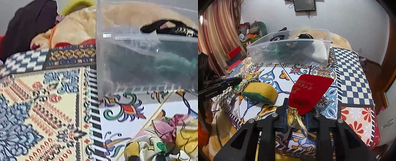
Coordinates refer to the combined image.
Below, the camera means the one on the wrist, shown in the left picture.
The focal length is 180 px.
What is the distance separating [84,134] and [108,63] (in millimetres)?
71

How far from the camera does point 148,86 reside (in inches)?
7.95

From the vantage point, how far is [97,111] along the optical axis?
189mm

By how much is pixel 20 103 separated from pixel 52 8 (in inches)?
31.48

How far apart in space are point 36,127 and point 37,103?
0.04 m

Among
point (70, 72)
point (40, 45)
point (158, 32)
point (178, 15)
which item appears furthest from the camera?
point (40, 45)

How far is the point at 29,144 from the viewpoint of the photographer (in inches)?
6.26

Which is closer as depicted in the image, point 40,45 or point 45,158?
point 45,158

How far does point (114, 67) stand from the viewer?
0.18m

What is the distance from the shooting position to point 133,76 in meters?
0.19

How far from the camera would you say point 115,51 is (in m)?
0.17

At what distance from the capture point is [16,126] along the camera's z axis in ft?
0.58

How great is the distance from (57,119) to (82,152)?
0.164ft

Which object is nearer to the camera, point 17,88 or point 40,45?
point 17,88

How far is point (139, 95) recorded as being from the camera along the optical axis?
20.5cm

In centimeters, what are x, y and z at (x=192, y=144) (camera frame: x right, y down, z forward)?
(7.0, 4.7, 11.5)

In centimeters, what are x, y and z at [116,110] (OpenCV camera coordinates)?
(1.8, 3.2, 18.8)

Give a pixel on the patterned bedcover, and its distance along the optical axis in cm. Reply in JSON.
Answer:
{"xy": [32, 114], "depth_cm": 19.2}
